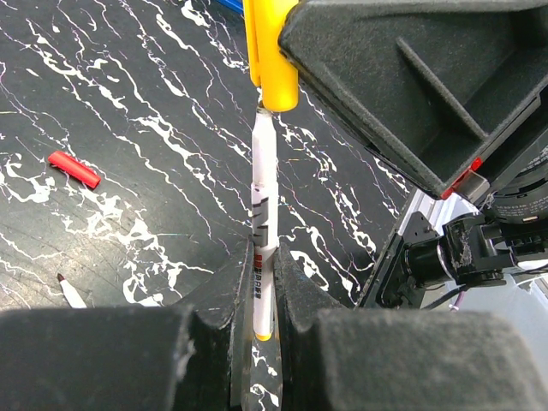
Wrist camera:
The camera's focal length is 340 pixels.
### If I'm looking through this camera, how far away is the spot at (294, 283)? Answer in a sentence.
The range from the camera to the spot at (294, 283) is 3.8 in.

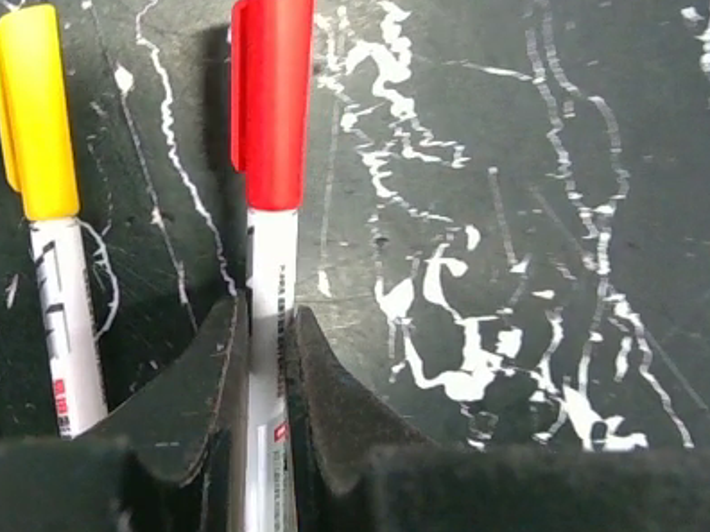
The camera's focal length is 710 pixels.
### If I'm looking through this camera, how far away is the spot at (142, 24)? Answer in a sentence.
The range from the camera to the spot at (142, 24) is 5.6 in.

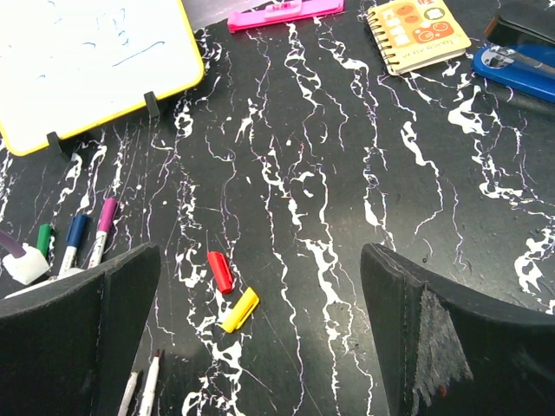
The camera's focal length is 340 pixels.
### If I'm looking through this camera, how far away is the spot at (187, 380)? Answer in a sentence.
The range from the camera to the spot at (187, 380) is 11.6 in.

